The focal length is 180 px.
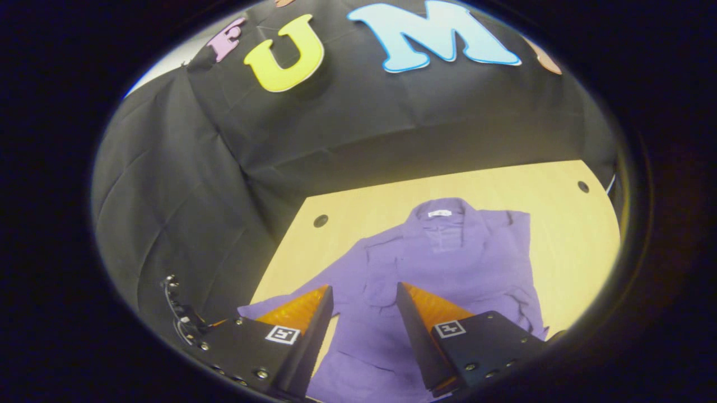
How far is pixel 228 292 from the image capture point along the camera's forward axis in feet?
2.526

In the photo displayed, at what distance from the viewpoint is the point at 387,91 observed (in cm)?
36.3

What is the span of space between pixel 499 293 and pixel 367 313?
0.767 ft

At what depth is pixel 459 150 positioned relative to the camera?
432 mm

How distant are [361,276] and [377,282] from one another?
0.127 ft

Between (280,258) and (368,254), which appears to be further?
(280,258)

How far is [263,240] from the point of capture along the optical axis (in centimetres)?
100.4

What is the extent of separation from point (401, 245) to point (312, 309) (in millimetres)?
296

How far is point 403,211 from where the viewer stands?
46.4cm

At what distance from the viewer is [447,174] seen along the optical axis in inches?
20.04

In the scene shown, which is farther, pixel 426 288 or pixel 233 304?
pixel 233 304

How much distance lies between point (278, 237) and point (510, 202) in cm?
119.8

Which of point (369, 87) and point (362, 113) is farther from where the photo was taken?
point (362, 113)

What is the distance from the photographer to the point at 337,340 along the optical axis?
0.741ft

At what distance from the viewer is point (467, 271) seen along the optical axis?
25.7 cm

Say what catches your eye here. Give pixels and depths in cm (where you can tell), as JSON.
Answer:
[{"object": "desk", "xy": [565, 234]}, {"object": "purple garment", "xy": [447, 262], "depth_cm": 29.3}]

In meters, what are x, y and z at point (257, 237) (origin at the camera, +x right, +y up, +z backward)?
(-0.626, -0.217, -0.968)

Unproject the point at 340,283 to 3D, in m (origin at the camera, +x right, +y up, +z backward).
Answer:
(-0.040, -0.185, -0.346)
